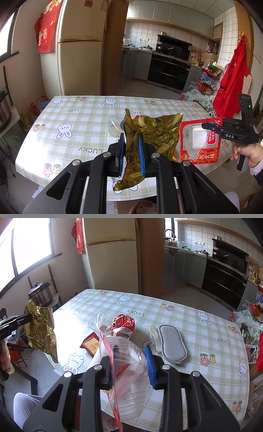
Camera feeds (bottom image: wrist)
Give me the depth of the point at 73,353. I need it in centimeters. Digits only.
33.7
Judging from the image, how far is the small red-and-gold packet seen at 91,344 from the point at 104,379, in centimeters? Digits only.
28.3
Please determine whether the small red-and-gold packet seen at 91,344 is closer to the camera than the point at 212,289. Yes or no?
yes
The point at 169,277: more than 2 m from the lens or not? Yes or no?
no
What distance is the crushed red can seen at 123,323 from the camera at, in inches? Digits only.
13.8
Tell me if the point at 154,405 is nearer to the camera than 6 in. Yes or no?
no
